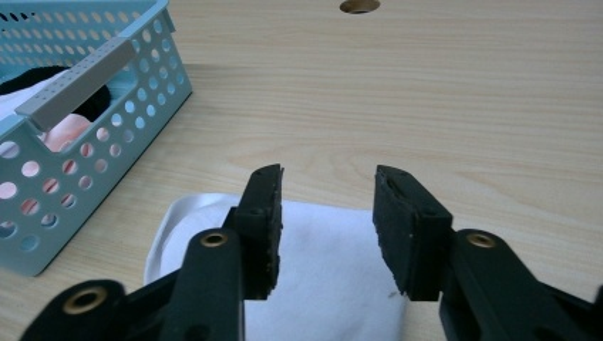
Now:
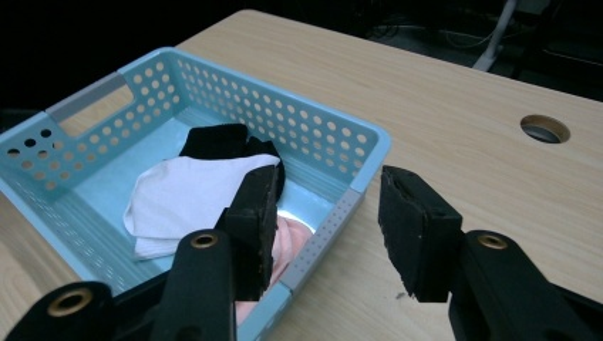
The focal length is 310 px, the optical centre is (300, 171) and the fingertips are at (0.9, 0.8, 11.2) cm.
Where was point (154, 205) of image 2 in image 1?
out of view
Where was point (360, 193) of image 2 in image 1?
[126, 38]
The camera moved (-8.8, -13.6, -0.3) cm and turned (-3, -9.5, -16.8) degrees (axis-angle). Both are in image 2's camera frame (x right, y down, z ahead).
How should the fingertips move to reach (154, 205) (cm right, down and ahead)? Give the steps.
Same point in image 1: out of view, so can't triangulate
Depth ≈ 28.0 cm
Right of the camera = (x − centre x) × depth ÷ focal length = (154 − 300) × 28.0 ÷ 310 = -13.2 cm
Down from the camera = (y − centre y) × depth ÷ focal length = (205 − 171) × 28.0 ÷ 310 = 3.1 cm
From the fingertips = (right, down, depth) − fingertips = (-13.2, 3.1, 28.0) − (0.9, 0.8, 11.2) = (-14.1, 2.3, 16.8) cm
Between the fingers? no
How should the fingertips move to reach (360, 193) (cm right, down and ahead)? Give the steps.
Same point in image 1: (126, 38)
Lens distortion: small
Corrected for the turn = (126, 38) rotated by (3, 9.5, 16.8) degrees = (229, -8)
Disparity in y = -8 − 193 = -201 px
Pixels from centre = -8 − 171 = -179 px
Depth = (focal length × move down − pixels from centre × move ahead) ÷ disparity = (310 × (-13.6) − (-179) × (-0.3)) ÷ (-201) = (-4216 − 53.7) ÷ (-201) = -4269.7 ÷ (-201) = 21.2 cm
Right of the camera = (x − centre x) × depth ÷ focal length = (360 − 300) × 21.2 ÷ 310 = 4.1 cm
Down from the camera = (y − centre y) × depth ÷ focal length = (193 − 171) × 21.2 ÷ 310 = 1.5 cm
From the fingertips = (right, down, depth) − fingertips = (4.1, 1.5, 21.2) − (0.9, 0.8, 11.2) = (3.2, 0.7, 10.0) cm
Between the fingers? no
